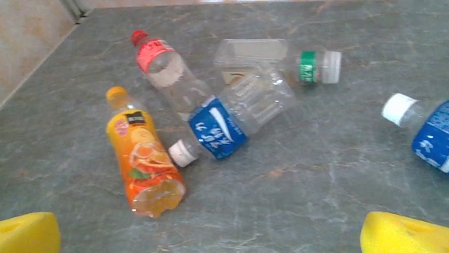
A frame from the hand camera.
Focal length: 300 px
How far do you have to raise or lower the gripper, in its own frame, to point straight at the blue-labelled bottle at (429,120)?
5.5 centimeters down

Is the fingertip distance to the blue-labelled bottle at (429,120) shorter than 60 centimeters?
Yes

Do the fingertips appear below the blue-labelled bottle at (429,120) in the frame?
Yes

